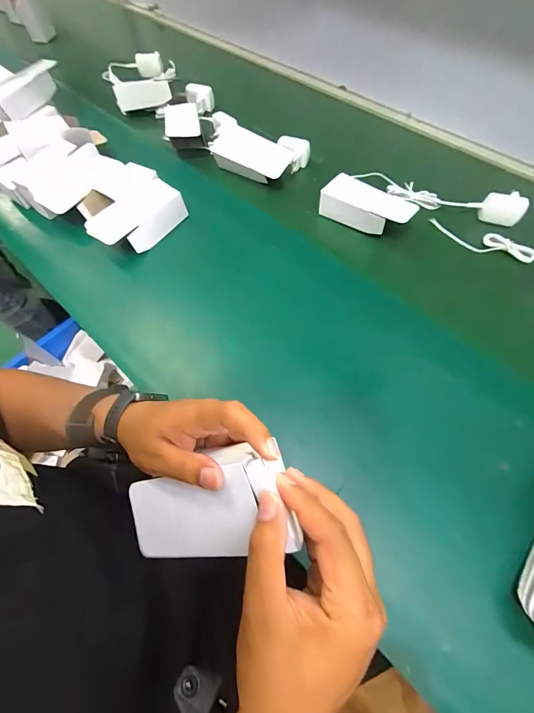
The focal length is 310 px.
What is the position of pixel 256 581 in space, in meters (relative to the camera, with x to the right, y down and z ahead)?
(-0.006, 0.124, 0.172)

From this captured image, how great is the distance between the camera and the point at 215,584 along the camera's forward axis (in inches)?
13.74

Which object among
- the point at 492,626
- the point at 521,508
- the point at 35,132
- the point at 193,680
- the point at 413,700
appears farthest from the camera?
the point at 413,700

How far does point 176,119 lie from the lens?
687 mm

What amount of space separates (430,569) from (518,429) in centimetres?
19.2

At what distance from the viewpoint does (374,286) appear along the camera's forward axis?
49.3 centimetres

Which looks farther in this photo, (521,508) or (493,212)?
(493,212)

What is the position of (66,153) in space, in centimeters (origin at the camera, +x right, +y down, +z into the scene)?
(-34.3, -34.6, 53.0)

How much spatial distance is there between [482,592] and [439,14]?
145.1 centimetres

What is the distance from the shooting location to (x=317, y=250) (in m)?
0.505

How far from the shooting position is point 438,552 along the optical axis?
1.134ft

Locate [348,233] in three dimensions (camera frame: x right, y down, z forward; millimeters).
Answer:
(137, -205, 518)

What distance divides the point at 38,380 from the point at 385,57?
157.0cm

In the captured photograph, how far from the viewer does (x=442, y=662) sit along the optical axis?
27.7 centimetres

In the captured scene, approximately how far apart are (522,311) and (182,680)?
0.562 meters

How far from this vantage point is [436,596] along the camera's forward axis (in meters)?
0.317

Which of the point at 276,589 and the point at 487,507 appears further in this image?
the point at 487,507

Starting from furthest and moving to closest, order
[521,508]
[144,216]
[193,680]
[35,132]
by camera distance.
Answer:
[35,132] > [144,216] > [521,508] > [193,680]

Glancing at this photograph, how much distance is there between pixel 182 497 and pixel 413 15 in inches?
59.18

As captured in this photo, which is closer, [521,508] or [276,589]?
[276,589]

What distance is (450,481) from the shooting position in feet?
1.258

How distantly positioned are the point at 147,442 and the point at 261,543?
117mm

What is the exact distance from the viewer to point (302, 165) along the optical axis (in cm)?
59.2
